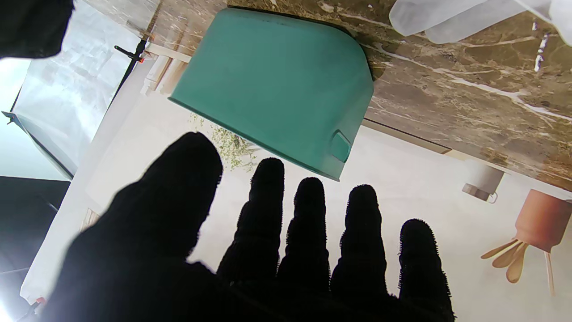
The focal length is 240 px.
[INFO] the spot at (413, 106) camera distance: 362 millimeters
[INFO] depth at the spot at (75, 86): 1778 millimeters
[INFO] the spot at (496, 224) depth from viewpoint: 478 millimeters
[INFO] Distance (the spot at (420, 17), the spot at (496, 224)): 484 millimeters
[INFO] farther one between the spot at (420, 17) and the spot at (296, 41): the spot at (296, 41)
